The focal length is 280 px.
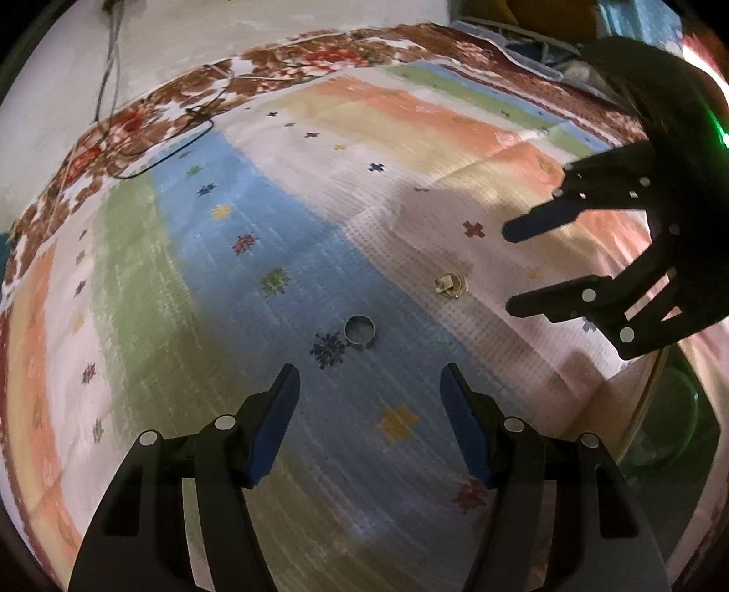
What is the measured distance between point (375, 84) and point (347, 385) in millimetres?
535

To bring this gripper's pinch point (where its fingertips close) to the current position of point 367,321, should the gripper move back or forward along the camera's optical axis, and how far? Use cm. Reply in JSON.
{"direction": "forward", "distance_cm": 3.8}

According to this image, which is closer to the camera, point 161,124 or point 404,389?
point 404,389

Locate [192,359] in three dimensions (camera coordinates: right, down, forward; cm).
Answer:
(-11.5, 3.8, 15.4)

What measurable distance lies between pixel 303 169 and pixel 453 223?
6.21 inches

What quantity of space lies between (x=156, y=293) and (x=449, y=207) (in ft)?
0.83

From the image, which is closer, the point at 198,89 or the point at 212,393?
the point at 212,393

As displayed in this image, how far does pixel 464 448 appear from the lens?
80 mm

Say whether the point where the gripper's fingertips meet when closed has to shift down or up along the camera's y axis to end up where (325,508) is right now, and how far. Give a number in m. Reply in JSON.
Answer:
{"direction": "down", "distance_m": 0.070}

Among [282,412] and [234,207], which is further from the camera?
[234,207]

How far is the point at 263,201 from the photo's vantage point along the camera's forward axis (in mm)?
231

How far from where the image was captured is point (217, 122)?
0.36m

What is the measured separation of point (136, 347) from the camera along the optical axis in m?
0.16

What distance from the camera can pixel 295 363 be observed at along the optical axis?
0.511ft

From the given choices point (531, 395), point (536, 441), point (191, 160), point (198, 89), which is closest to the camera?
point (536, 441)

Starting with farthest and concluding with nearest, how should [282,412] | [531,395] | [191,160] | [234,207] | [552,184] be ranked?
[191,160], [552,184], [234,207], [531,395], [282,412]

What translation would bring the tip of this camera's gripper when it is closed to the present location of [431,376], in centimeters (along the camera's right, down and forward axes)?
(3.5, 0.8, 2.0)

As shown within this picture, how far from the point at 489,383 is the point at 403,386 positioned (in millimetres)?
50

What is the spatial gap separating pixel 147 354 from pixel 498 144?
16.78 inches

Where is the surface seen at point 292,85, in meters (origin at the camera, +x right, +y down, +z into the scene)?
(-0.160, -0.447, 0.440)

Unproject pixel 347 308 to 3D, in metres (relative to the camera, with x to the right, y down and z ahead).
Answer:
(-0.013, 0.005, 0.173)

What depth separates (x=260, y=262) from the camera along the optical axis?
193 millimetres

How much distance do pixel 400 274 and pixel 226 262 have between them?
0.432ft

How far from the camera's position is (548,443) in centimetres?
6.6

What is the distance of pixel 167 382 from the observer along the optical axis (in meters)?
0.14

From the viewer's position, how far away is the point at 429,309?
171 mm

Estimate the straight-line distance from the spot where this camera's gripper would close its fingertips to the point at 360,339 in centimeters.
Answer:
3.5
